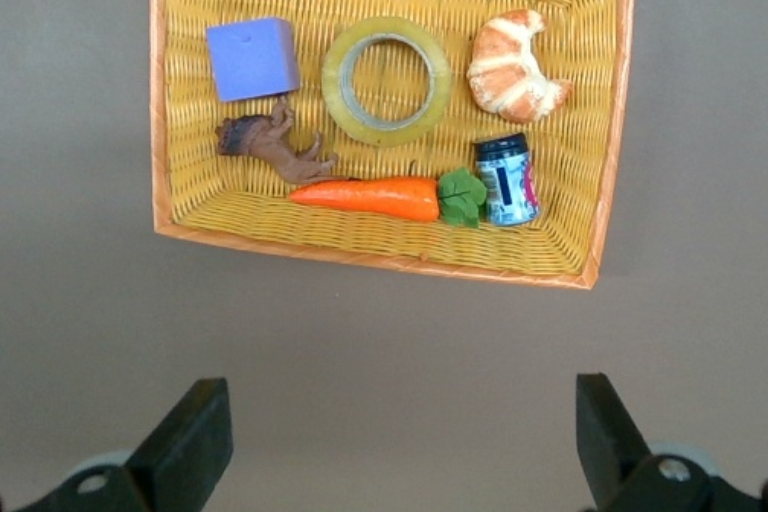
up-down alignment to the tape at (381, 133), tool frame: 5.0 centimetres up.
the tape at (381, 133) depth along approach from the fingertips: 36.4 centimetres.
the tape at (381, 133) left/right from fingers: 4.1 centimetres left.
